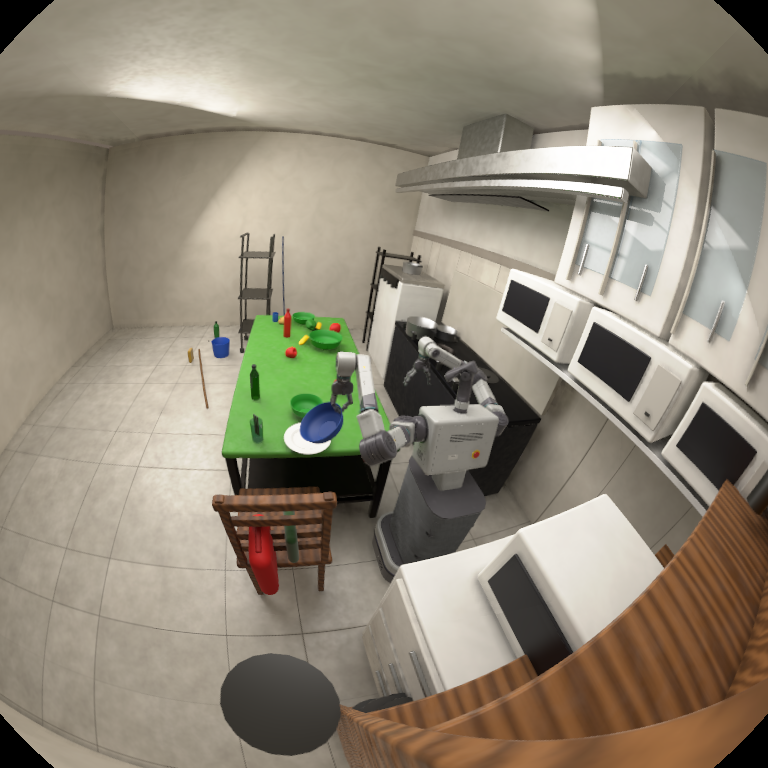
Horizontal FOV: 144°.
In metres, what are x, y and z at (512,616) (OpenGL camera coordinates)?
(0.355, -0.642, -0.618)

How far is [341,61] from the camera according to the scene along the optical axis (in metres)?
1.33

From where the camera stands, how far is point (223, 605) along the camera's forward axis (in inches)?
51.54

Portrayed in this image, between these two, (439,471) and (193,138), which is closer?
(439,471)

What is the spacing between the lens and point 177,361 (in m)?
3.44

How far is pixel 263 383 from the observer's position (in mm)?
2001

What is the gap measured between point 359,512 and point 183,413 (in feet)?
6.72

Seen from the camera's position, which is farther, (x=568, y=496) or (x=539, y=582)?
(x=568, y=496)

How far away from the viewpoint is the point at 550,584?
1.767 ft

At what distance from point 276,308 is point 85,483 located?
3.85 m

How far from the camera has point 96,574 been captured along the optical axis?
1.08 m

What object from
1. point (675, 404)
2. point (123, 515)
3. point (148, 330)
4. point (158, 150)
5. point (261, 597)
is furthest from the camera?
point (148, 330)

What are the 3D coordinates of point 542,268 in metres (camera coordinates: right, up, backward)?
(1.322, 0.963, -2.185)

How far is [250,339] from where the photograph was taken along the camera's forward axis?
8.348 ft

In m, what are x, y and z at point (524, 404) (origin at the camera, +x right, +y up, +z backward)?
(1.116, -0.163, -2.246)

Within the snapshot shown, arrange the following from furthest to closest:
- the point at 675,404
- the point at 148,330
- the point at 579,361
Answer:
1. the point at 148,330
2. the point at 579,361
3. the point at 675,404

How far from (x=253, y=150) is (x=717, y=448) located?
547.2 centimetres

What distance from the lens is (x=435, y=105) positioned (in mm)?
2001

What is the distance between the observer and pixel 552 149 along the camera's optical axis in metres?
1.12

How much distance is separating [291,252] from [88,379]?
3.55 metres

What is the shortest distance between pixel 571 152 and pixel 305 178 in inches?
155.36

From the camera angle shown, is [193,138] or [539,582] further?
[193,138]

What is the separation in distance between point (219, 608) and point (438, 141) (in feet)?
17.24
